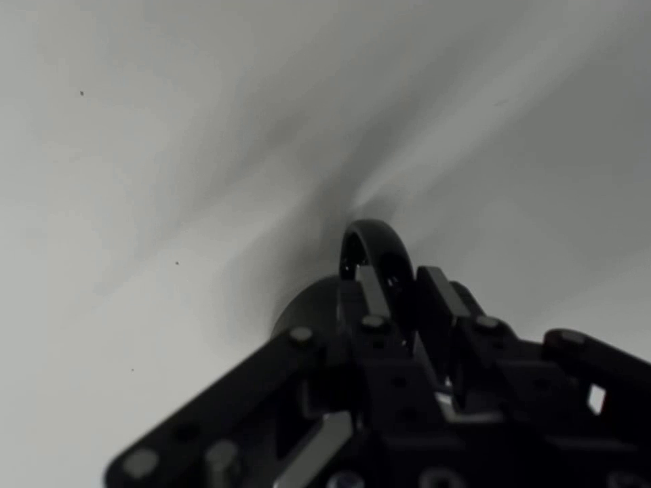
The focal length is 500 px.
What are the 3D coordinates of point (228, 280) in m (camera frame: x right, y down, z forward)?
(-0.050, 0.019, 0.255)

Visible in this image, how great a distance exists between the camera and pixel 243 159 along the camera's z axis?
0.241 m

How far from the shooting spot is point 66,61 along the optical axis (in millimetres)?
225

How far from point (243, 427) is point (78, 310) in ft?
0.649

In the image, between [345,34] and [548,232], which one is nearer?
[345,34]

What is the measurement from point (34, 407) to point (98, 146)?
0.482 feet

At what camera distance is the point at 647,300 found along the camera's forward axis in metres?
0.274

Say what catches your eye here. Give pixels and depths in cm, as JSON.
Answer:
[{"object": "handle", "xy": [383, 245], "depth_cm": 18.5}]

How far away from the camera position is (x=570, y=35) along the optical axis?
237 mm

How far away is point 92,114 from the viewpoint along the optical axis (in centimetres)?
23.1

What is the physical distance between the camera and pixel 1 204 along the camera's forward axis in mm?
238

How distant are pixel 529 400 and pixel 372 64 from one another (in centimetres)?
18.1

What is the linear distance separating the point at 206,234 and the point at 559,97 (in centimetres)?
18.4

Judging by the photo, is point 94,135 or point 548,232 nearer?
point 94,135

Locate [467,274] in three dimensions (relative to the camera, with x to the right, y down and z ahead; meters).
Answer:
(0.074, 0.016, 0.263)

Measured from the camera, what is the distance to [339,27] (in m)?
0.229

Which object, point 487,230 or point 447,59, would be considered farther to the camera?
point 487,230

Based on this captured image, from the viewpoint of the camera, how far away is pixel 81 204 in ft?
0.791
